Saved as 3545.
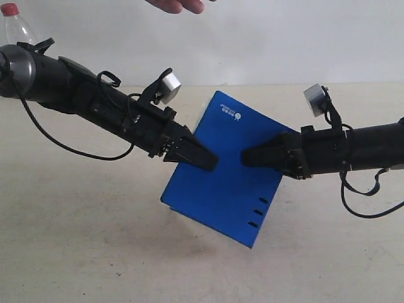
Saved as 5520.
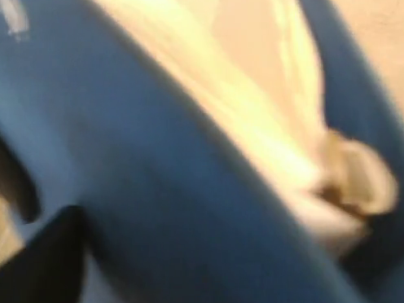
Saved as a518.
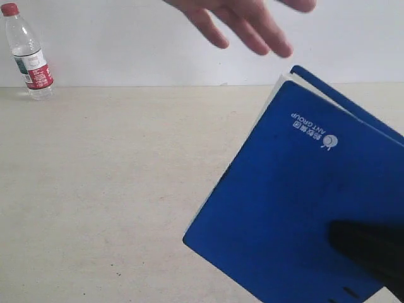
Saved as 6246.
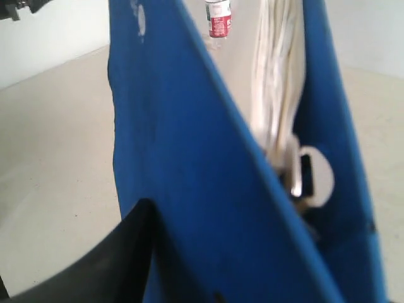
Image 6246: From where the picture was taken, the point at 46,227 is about 45.2 centimetres away.
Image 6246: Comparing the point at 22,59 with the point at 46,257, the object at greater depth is the point at 22,59.
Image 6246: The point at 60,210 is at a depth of 47.4 centimetres.
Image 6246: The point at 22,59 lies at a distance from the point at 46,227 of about 64.5 centimetres.
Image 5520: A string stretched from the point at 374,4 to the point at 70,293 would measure 19.2 centimetres.
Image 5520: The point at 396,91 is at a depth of 17.5 centimetres.
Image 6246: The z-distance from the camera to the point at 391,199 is 38.0 centimetres.
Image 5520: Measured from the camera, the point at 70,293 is 7.4 centimetres away.
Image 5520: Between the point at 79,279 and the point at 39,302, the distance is 1.0 centimetres.
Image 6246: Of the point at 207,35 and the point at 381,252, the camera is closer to the point at 381,252.
